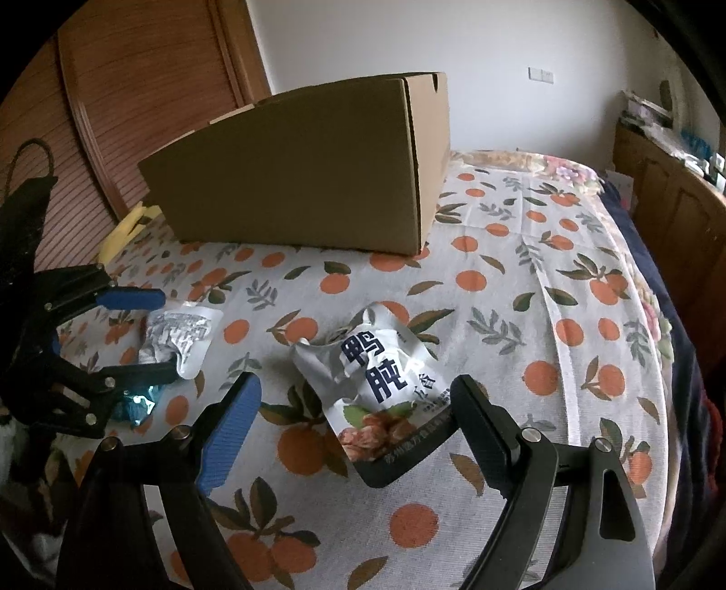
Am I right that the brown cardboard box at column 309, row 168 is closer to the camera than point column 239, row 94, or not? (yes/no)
yes
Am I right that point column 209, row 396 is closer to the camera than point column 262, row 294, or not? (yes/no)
yes
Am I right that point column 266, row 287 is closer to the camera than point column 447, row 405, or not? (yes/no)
no
